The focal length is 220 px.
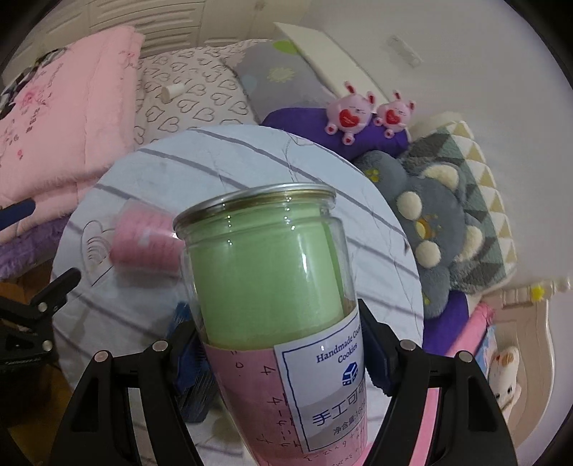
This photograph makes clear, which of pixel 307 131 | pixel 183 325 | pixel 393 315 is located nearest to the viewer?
pixel 183 325

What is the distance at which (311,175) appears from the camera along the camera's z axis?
298 millimetres

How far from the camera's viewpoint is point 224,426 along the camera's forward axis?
7.32 inches

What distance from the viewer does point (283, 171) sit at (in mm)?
285

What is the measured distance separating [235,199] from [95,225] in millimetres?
227

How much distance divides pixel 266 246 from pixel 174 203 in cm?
19.6

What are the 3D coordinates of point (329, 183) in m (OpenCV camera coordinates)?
(0.068, -0.089, 0.306)

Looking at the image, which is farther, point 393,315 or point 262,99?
point 262,99

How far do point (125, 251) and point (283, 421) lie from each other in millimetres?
171

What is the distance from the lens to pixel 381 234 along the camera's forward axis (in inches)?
12.68

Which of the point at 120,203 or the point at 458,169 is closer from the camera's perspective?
the point at 120,203

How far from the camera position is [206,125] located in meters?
0.692

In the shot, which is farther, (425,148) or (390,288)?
(425,148)

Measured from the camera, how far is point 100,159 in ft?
1.270

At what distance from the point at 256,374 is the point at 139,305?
0.185 metres

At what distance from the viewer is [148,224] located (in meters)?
0.160

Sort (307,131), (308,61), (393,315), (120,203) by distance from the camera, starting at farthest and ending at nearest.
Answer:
(308,61)
(307,131)
(393,315)
(120,203)

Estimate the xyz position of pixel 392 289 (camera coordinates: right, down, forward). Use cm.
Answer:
(17.0, 6.8, 30.7)

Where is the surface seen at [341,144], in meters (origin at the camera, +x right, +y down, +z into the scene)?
(0.158, -0.269, 0.538)

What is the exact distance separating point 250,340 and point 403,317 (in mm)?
320

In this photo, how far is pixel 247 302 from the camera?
0.072 m

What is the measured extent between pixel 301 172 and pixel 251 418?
0.930 ft

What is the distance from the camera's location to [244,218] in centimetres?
7.3
